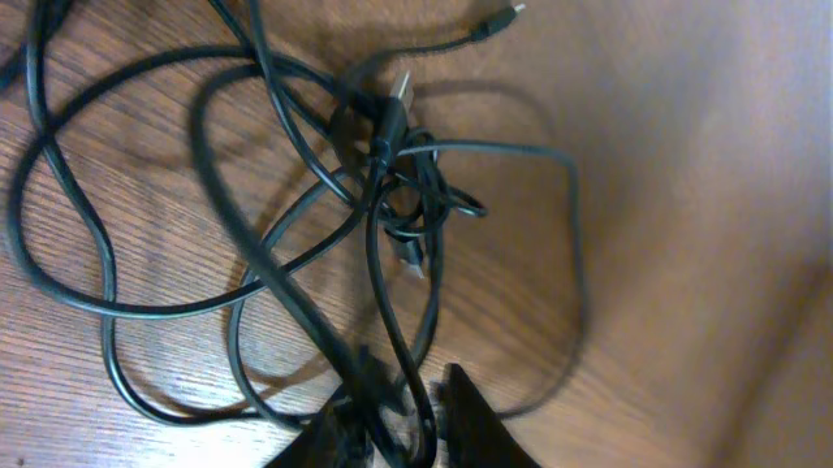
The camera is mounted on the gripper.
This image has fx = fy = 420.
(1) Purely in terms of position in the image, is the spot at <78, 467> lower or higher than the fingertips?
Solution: lower
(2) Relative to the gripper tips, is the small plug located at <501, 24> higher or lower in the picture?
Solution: higher
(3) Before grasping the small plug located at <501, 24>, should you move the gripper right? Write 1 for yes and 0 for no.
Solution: 1
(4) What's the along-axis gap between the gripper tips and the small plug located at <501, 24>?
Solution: 5.1 inches
